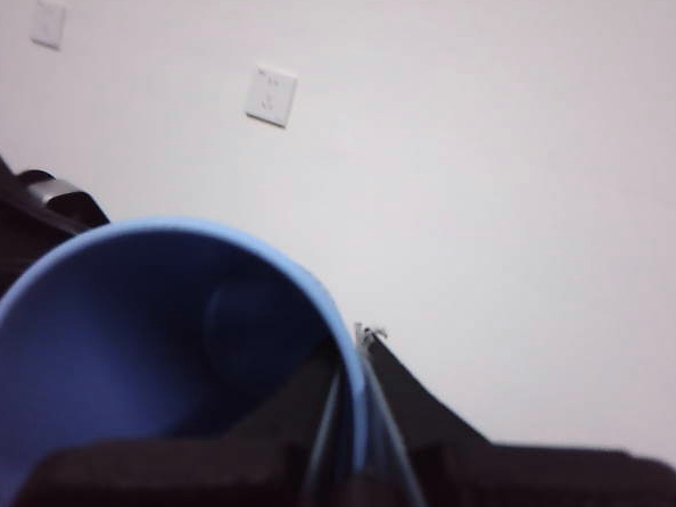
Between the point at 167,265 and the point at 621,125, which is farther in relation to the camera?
the point at 621,125

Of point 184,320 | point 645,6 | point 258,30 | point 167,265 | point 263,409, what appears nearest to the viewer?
point 263,409

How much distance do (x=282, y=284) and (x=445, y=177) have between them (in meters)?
0.666

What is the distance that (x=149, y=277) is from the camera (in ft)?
0.509

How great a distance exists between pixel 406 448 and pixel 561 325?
31.43 inches

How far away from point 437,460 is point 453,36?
878 millimetres

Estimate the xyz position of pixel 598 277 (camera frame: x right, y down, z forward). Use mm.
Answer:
(401, 38, 781)

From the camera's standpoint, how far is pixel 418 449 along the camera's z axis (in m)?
0.075

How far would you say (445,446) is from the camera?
6.0cm

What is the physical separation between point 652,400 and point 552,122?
452mm

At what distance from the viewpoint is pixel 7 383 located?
0.389 feet

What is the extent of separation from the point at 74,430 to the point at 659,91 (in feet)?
2.849

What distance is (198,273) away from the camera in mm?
184

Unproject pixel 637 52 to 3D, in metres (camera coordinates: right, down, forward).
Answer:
(0.452, -0.303, 0.756)

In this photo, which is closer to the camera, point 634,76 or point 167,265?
point 167,265

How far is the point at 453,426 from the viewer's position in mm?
86

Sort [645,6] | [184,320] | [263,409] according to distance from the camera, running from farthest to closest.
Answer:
[645,6] > [184,320] > [263,409]

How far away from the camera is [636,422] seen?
771mm

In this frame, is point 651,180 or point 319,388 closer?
point 319,388

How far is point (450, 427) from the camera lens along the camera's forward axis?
86mm

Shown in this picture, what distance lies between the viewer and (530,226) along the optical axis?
0.805 meters

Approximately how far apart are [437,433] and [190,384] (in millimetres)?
128

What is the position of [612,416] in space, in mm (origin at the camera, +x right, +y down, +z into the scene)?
(421, 251, 780)
